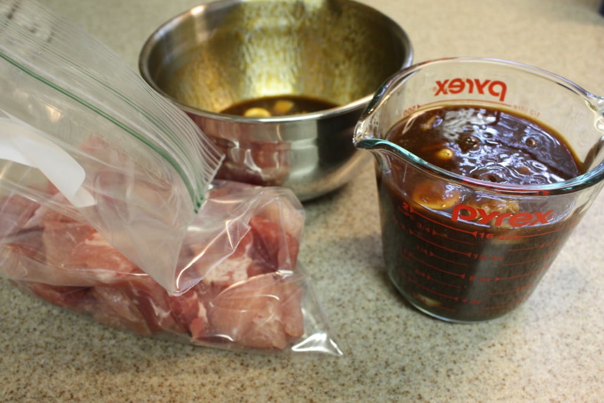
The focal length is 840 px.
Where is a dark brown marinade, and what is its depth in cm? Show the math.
Pixel: (472, 246)
Endpoints: (446, 318), (497, 110)
Size in the image = √((497 - 446)² + (318 - 110)²) = 214 px
Real size ≈ 11.5 cm
Distance = focal length · real size / size in the image = 840 · 11.5 / 214 = 45.1 cm
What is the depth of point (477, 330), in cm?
48.5
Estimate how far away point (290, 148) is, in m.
0.50
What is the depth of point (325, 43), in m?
0.63
